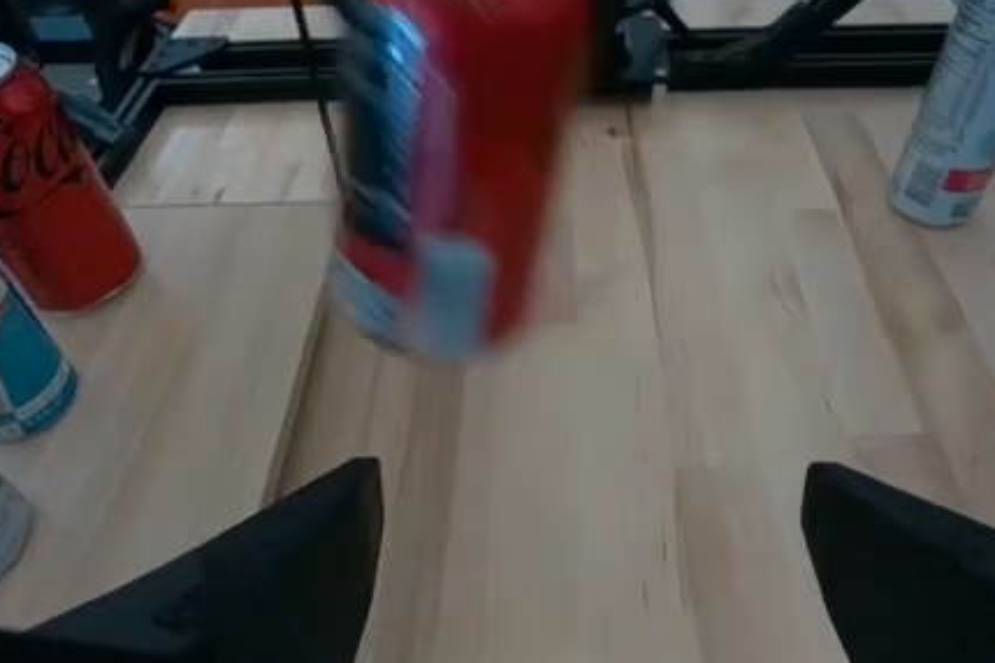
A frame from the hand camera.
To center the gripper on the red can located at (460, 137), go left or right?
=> Left.
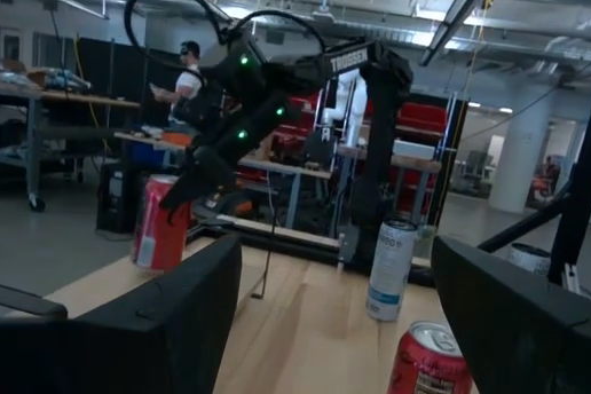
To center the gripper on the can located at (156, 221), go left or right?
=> Left.
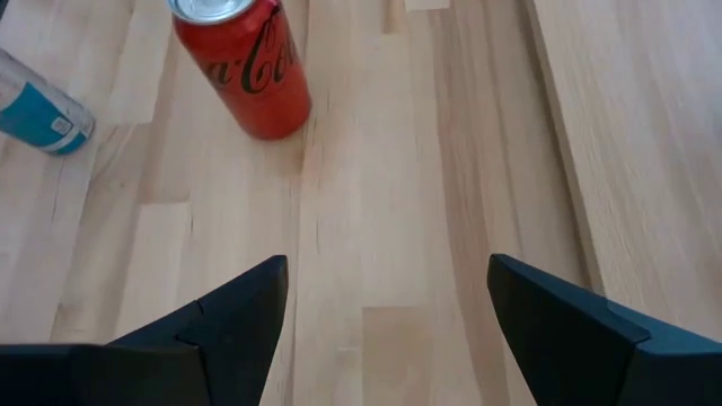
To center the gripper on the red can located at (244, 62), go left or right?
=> Left.
